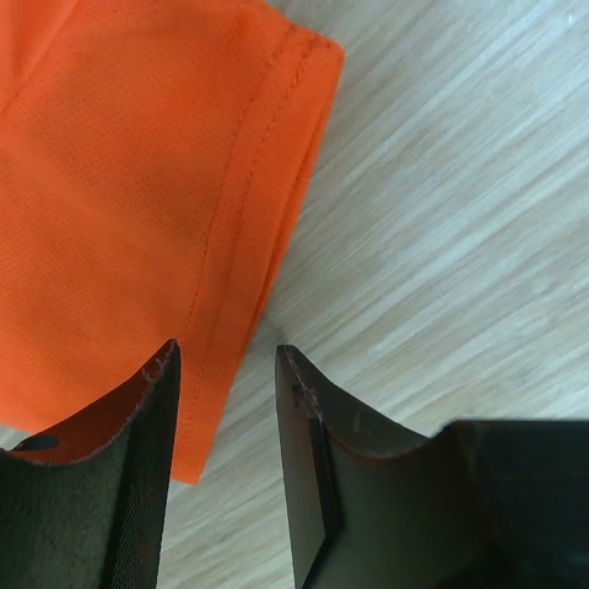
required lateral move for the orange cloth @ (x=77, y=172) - left
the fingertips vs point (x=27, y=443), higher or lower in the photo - higher
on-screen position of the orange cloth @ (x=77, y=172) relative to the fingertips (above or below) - above
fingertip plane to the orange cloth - 3.6 cm
